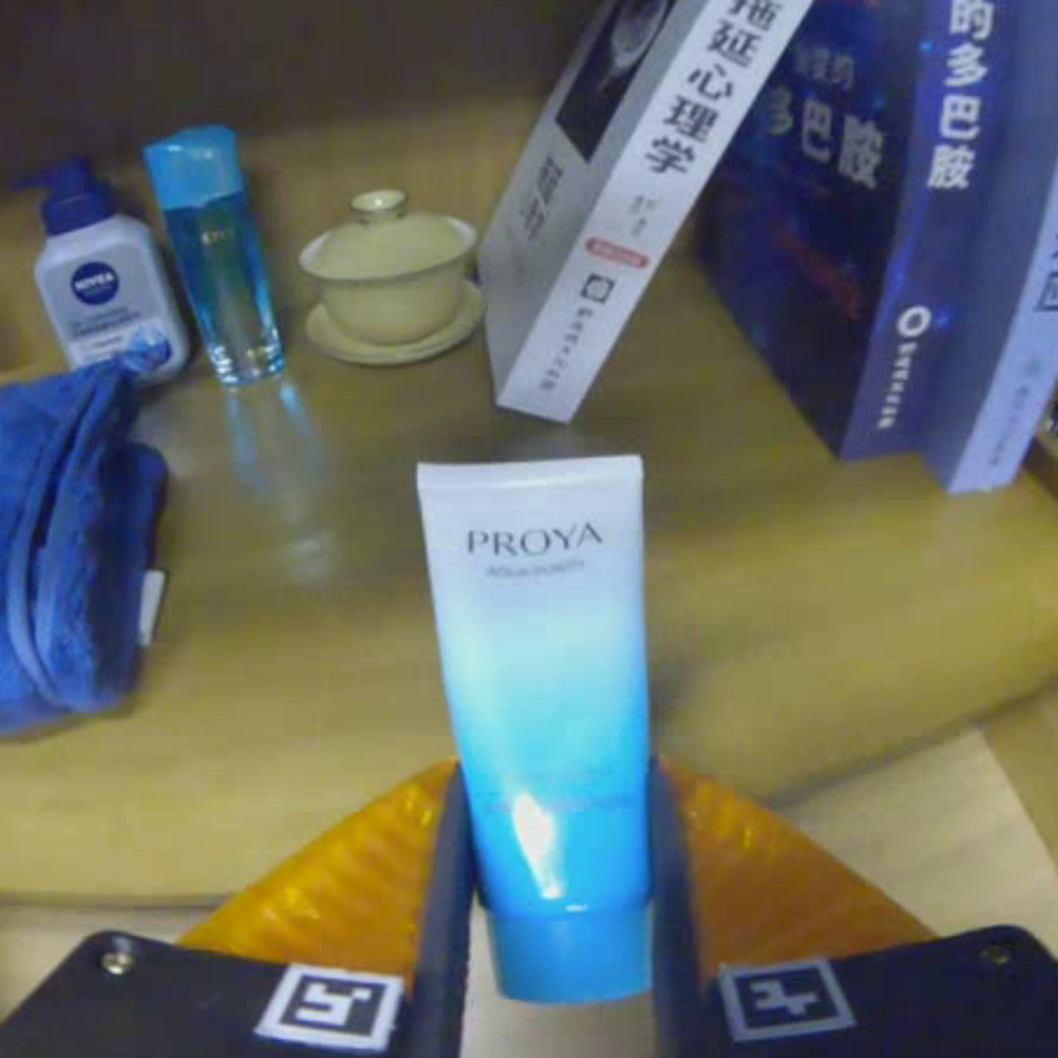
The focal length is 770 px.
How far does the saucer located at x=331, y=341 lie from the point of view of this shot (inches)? 13.3 inches
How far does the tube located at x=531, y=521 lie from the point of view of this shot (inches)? 4.8 inches
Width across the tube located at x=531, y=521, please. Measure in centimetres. 3.3 centimetres
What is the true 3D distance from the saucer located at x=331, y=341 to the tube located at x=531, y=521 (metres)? 0.252 metres
